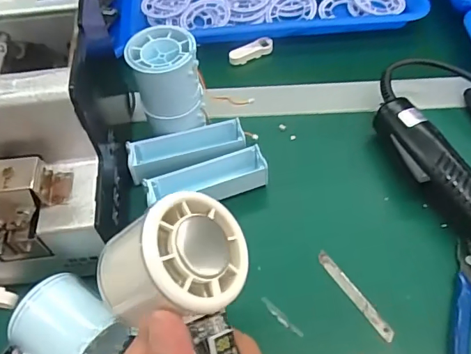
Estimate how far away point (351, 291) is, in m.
0.35
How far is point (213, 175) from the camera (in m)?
0.39
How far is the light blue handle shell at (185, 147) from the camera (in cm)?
41.3
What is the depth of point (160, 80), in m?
0.38
